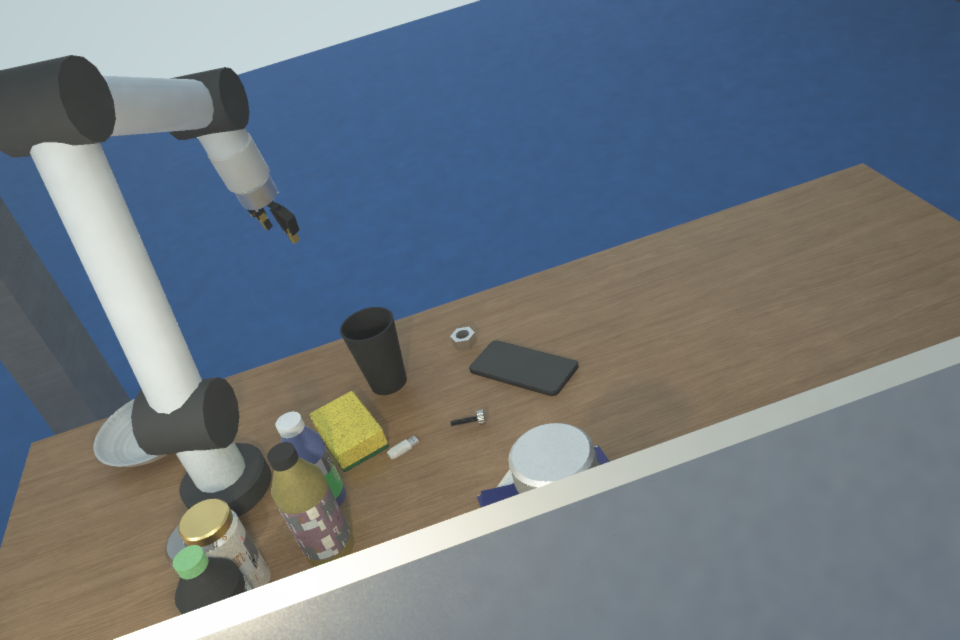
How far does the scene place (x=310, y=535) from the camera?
901 millimetres

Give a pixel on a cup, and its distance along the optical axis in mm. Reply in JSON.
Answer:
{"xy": [377, 349], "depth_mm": 1098}

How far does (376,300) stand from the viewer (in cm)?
272.7

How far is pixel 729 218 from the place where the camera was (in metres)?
1.318

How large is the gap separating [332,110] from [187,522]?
365.4cm

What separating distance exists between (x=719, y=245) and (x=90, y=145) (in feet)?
2.893

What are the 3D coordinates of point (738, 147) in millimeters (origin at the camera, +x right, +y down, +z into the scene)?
(948, -633, 3007)

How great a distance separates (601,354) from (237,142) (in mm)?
596

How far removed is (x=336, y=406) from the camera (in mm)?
1106

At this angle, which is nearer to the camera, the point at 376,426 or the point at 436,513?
the point at 436,513

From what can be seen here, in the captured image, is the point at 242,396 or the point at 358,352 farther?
the point at 242,396

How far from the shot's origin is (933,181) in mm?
2565

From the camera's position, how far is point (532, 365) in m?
1.125

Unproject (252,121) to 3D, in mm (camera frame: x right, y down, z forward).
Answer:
(-1217, -1062, 4388)

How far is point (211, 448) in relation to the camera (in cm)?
97.4

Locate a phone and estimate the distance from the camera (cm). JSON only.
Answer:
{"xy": [524, 367], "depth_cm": 112.5}

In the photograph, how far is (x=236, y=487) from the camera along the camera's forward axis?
1.022 meters

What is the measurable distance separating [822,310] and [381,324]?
59.9 cm

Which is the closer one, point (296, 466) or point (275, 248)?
point (296, 466)
